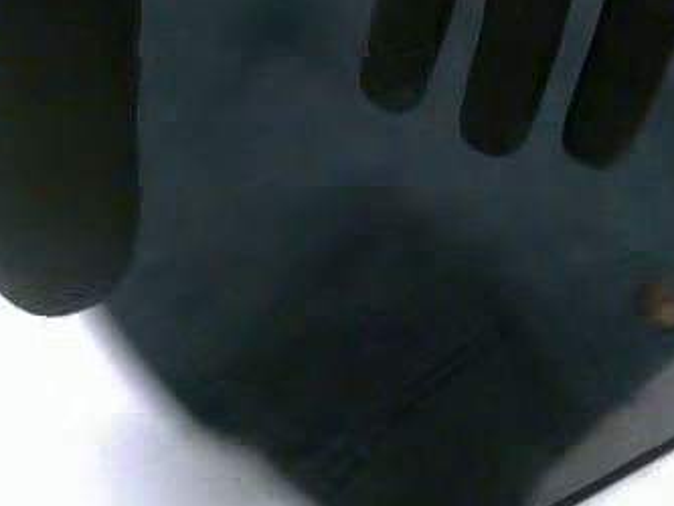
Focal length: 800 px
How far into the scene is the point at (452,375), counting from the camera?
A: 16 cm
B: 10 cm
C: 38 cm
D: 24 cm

D

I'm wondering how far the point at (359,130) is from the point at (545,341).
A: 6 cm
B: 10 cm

B

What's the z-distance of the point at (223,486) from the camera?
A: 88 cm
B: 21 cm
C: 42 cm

B

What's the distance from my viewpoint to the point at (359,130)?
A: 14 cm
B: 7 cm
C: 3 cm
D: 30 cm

D

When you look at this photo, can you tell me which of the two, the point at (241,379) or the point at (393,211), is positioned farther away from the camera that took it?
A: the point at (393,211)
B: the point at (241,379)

A

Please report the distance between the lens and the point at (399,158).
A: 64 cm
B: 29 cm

B

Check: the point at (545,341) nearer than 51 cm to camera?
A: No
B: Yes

B

